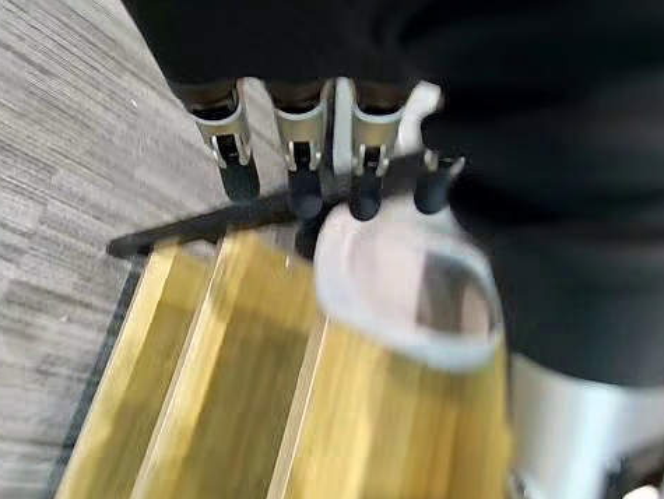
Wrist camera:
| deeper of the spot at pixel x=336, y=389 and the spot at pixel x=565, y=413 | the spot at pixel x=336, y=389 |
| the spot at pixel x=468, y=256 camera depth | 32.8 cm |
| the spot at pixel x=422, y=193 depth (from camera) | 13.8 cm |
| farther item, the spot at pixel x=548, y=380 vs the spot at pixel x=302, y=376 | the spot at pixel x=302, y=376 |
